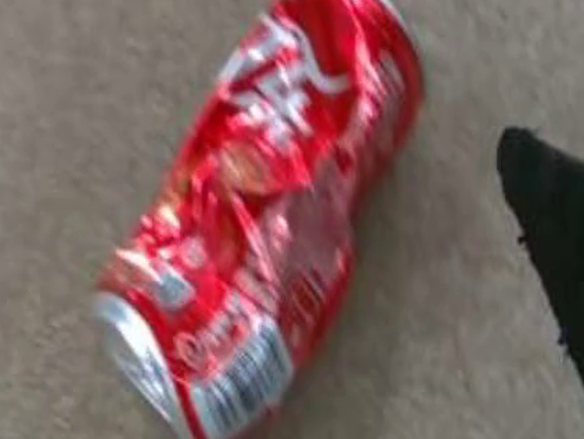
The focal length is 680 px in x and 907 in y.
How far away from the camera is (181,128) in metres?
0.262

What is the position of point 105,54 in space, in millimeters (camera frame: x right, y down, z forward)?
(-76, -51, 267)

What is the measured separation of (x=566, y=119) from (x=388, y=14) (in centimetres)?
9.1

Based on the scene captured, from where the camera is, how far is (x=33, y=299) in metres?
0.241

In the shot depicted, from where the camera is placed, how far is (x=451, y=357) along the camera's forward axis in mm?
250

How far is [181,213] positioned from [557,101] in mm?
153

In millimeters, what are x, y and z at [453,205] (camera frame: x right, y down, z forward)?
(58, -5, 264)

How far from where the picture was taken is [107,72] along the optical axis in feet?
0.868

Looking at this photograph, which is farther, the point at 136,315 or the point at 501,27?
the point at 501,27

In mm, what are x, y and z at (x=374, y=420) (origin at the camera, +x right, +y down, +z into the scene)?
(27, 51, 243)

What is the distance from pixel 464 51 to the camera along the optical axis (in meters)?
0.280

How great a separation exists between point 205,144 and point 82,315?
6.7cm

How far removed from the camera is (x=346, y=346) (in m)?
0.248

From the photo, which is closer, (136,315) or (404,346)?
(136,315)

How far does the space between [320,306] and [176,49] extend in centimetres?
10.3

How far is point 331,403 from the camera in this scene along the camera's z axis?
243 millimetres

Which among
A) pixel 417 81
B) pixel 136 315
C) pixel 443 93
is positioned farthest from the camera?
pixel 443 93

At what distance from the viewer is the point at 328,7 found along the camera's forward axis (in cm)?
23.1

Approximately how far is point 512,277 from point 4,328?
0.184m

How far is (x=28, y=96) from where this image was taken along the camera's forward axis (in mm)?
259

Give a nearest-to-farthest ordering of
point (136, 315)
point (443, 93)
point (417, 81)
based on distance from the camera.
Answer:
1. point (136, 315)
2. point (417, 81)
3. point (443, 93)

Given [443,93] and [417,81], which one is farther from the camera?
[443,93]

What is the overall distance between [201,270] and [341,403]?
0.067 m
